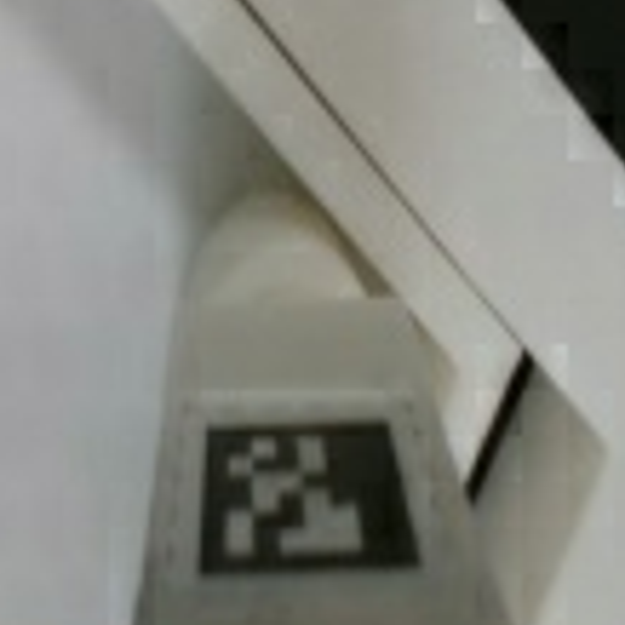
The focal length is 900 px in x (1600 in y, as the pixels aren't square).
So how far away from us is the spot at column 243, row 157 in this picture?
155 mm.
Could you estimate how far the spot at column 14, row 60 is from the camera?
147 mm.
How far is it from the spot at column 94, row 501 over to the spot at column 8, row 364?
20 mm.
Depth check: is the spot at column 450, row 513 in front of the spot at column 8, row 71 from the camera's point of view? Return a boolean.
True
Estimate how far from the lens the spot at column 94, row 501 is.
159 mm.
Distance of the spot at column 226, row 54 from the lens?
127 mm.
